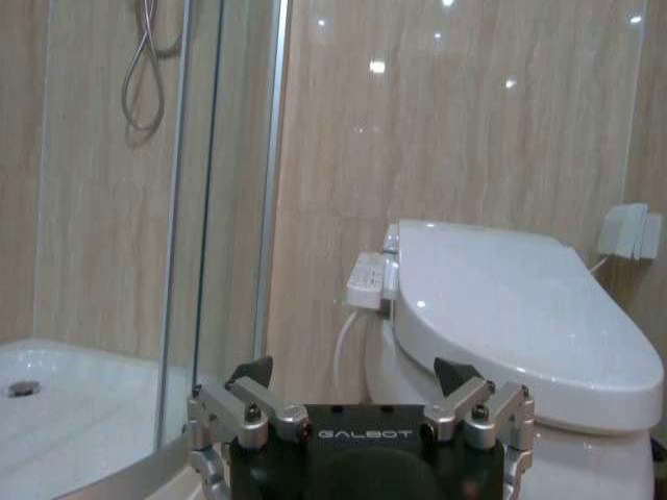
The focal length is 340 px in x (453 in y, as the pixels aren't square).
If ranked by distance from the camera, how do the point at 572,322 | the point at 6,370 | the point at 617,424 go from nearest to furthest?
the point at 617,424 < the point at 572,322 < the point at 6,370

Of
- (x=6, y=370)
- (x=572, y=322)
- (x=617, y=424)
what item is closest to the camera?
(x=617, y=424)

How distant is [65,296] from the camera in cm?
115.8

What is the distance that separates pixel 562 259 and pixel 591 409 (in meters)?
0.339

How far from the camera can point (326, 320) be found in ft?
3.599

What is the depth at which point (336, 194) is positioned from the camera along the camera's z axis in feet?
3.545

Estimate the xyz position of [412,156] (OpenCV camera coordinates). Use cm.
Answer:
(23.4, -23.5, 105.9)

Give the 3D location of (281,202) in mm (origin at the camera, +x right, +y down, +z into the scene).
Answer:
(-181, -131, 1097)

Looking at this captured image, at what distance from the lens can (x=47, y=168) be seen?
1142mm

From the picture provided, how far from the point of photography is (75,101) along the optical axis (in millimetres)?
1130

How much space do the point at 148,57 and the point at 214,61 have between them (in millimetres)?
586

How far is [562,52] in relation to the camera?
997 millimetres

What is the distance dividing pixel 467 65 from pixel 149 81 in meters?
1.030

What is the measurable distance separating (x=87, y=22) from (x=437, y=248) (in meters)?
1.275

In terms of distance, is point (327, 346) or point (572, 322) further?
point (327, 346)

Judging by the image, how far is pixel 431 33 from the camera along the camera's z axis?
1.038 meters

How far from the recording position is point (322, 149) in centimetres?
108.0

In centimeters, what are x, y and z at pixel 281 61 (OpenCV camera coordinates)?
(-17.3, -45.3, 104.4)

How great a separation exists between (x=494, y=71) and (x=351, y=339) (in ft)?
2.497

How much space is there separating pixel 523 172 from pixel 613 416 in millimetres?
783

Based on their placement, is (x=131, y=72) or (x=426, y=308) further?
(x=131, y=72)

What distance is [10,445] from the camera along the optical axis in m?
0.760

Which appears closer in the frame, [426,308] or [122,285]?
[426,308]
